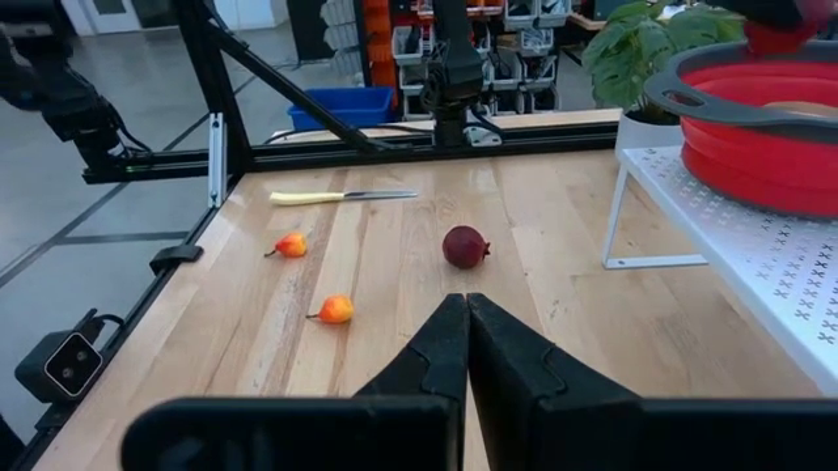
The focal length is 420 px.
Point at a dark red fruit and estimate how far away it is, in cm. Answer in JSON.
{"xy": [464, 244], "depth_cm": 46.4}
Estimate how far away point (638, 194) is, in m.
0.583
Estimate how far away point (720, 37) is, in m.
0.481
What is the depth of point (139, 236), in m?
2.041
